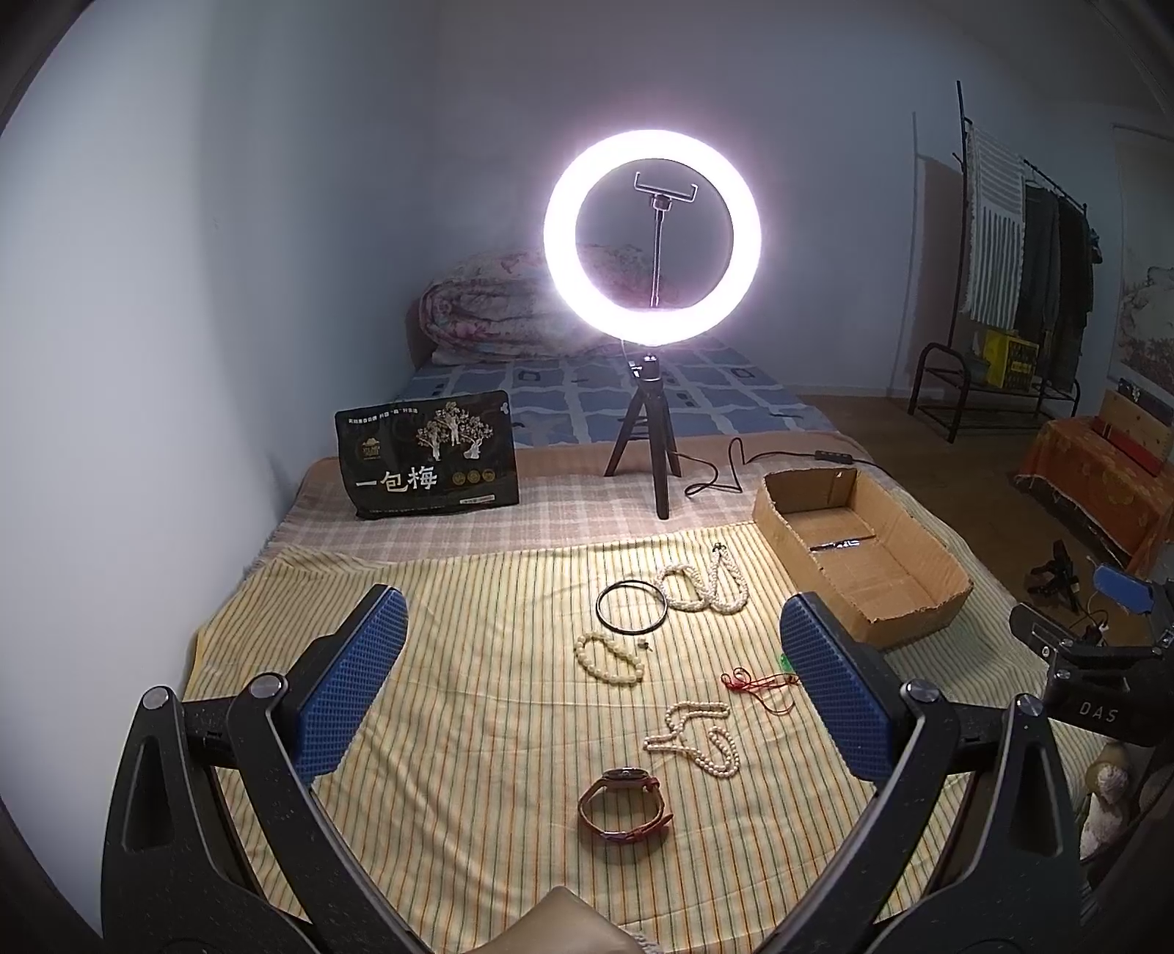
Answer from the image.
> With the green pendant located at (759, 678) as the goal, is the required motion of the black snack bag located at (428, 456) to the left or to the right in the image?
Right.
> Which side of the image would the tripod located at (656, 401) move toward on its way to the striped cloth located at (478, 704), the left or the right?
Left.
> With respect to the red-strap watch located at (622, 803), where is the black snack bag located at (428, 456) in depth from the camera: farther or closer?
Farther.
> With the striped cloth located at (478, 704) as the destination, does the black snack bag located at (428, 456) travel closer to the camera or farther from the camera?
Closer.
